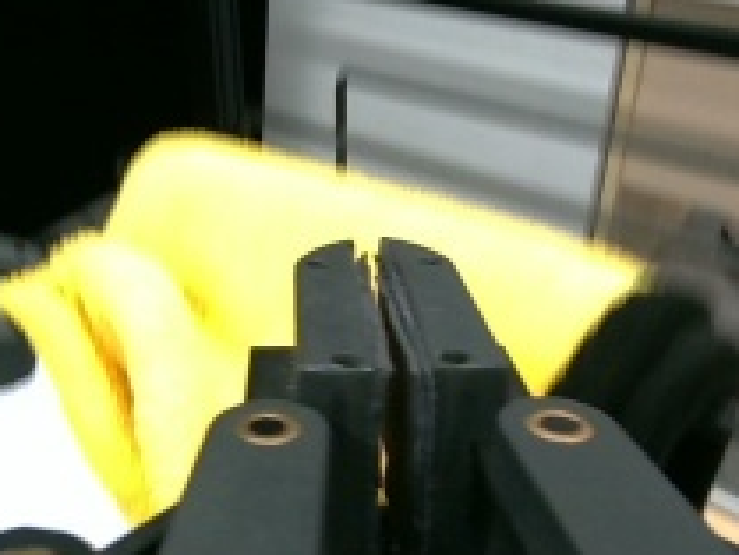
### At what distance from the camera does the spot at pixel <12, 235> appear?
It's roughly 159.3 cm from the lens.

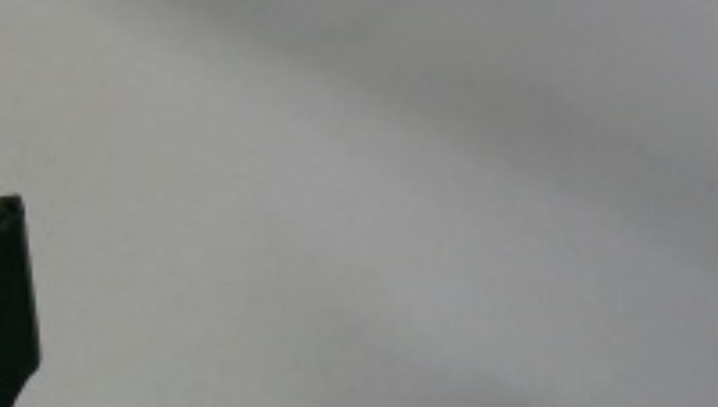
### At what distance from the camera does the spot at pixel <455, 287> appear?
It's roughly 16.3 cm from the lens.

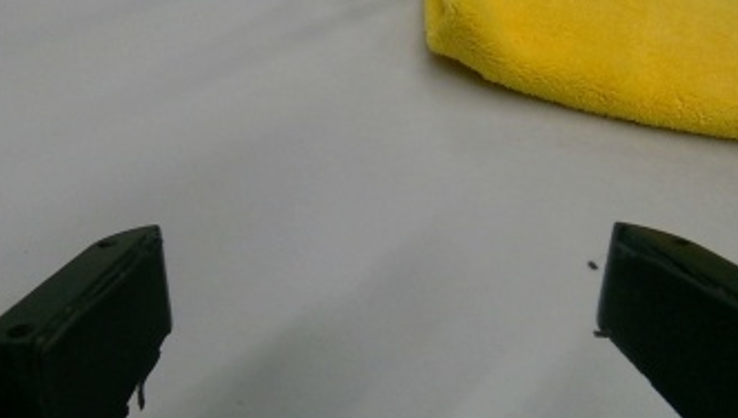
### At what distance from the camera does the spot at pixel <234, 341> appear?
It's roughly 13.8 cm from the lens.

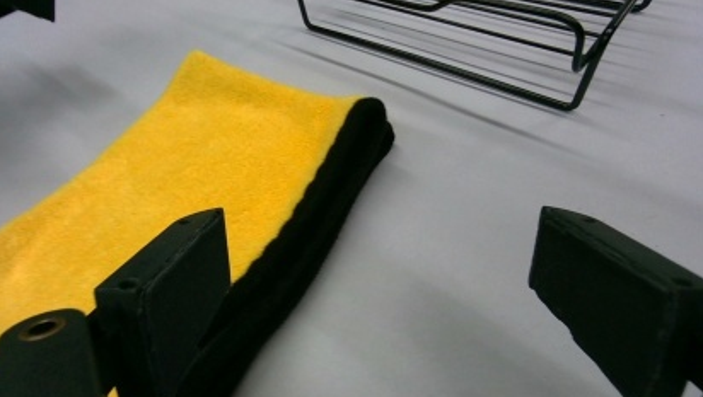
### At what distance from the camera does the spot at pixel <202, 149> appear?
It's roughly 19.7 cm from the lens.

